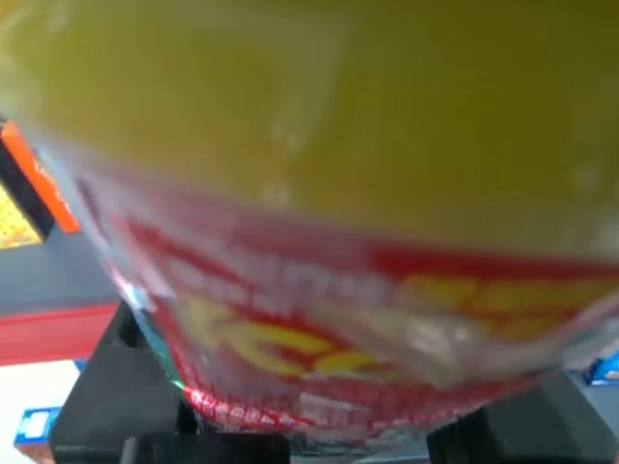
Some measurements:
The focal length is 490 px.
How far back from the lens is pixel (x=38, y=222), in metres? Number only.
0.361
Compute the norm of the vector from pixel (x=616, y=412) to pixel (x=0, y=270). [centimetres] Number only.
69.6
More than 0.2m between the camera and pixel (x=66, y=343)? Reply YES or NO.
YES
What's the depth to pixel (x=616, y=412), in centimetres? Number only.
64.8
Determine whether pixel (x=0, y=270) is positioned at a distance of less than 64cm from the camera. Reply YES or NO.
YES
